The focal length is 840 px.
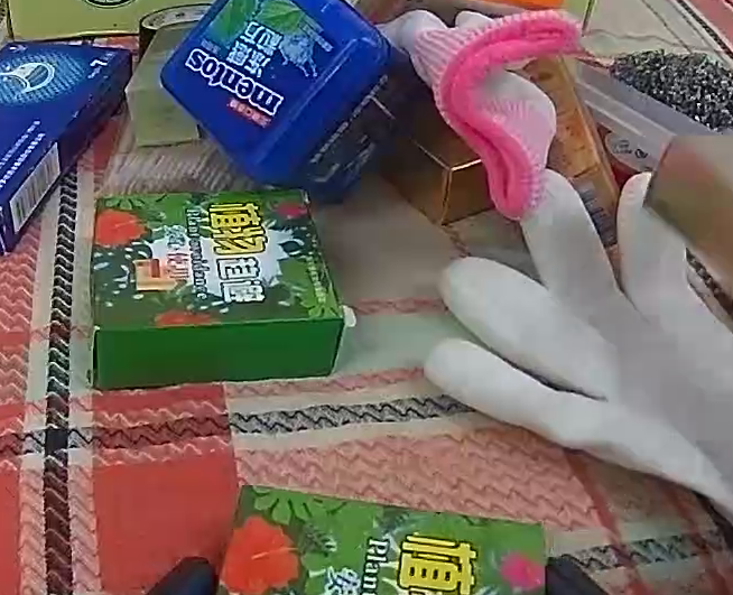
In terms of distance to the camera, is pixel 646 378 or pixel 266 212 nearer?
pixel 646 378

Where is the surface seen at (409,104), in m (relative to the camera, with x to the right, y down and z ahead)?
(0.014, -0.062, 0.263)

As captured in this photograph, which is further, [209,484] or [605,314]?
[605,314]

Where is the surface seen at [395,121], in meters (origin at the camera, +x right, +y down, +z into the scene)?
(0.009, -0.056, 0.263)

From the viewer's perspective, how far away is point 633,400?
0.19 m

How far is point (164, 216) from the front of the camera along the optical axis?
224 mm

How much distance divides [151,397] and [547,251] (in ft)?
0.34

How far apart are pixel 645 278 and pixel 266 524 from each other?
11.3 centimetres

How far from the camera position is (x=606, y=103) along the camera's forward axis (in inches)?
11.83

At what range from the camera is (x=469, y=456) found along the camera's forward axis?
7.55 inches

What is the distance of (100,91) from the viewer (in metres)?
0.28

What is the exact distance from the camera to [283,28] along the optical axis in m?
0.22

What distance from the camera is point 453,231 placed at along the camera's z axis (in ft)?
0.87

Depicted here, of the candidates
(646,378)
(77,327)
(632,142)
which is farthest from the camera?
(632,142)

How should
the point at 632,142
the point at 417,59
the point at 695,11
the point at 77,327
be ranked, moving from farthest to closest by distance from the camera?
the point at 695,11 > the point at 632,142 > the point at 417,59 > the point at 77,327

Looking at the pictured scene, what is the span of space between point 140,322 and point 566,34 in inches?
4.59

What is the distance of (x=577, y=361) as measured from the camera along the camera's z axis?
202 mm

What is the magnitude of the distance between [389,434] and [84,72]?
181 mm

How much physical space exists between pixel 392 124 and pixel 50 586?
0.569ft

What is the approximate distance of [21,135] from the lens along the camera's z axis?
0.821 ft

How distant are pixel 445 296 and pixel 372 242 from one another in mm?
39

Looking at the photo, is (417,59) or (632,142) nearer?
(417,59)

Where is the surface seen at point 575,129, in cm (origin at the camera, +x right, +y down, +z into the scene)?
(6.9, -5.7, 26.8)
